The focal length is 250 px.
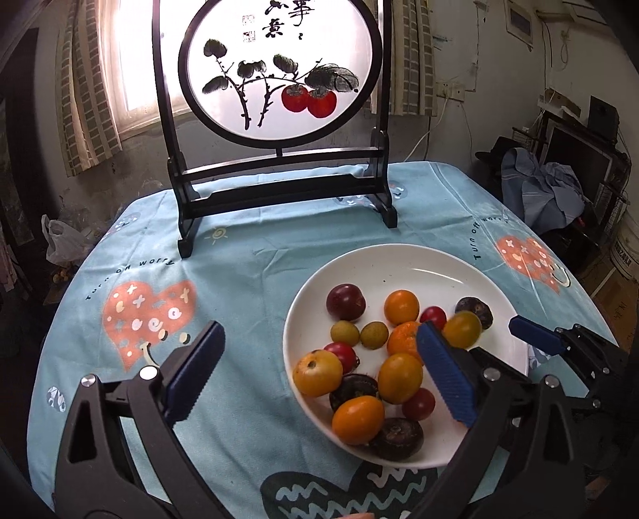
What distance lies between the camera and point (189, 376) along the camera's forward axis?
2.88 inches

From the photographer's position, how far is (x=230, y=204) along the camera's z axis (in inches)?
15.31

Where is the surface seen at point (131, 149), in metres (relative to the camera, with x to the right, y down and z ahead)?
(-0.829, -0.456, 0.772)

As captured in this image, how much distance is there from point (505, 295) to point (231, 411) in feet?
1.13

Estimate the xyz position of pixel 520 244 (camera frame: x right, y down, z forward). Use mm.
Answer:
(351, -14, 321)

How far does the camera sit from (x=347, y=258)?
28.9 centimetres

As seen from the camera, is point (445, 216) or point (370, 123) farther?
point (370, 123)

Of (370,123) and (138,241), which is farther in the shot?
(370,123)

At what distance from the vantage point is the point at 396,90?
2.247 feet

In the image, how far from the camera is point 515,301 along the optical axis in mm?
242

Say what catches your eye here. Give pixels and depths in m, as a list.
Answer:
- white plate (404, 259): 0.300 m
- round painted screen (280, 72): 0.276 m

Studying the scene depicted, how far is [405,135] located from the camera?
0.95 metres

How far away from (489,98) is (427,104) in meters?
0.54

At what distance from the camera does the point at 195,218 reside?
1.285 feet

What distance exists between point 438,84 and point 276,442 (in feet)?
4.17

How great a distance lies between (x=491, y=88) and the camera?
2.670 ft

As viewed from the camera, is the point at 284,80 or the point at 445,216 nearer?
the point at 284,80

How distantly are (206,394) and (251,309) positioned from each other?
11.2 centimetres
